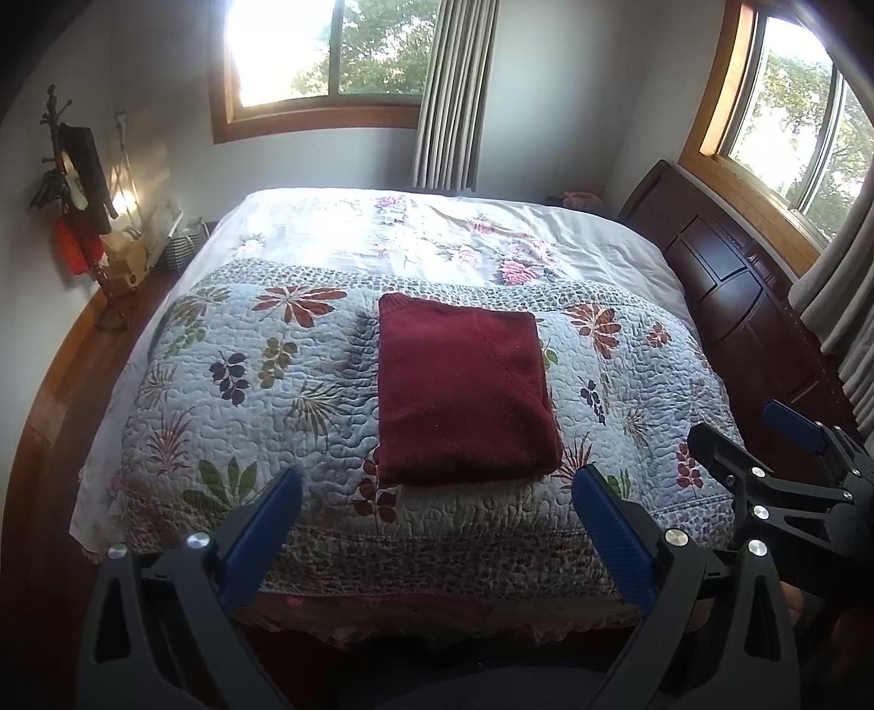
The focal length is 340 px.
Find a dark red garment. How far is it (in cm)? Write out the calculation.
Pixel: (465, 394)
Endpoints: (378, 390), (547, 387)
Size in pixels = sqrt((547 - 378)^2 + (390 - 387)^2) = 169 px
Real size: about 23.3 cm
Depth = focal length * real size / size in pixels = 340 * 23.3 / 169 = 46.9 cm
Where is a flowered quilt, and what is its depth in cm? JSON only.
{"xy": [219, 383], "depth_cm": 44.6}
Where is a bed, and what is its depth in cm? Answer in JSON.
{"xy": [601, 241], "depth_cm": 118.5}
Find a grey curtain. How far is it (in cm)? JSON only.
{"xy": [454, 93], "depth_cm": 137.0}
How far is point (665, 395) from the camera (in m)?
0.62
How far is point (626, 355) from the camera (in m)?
0.67
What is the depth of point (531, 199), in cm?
201.5
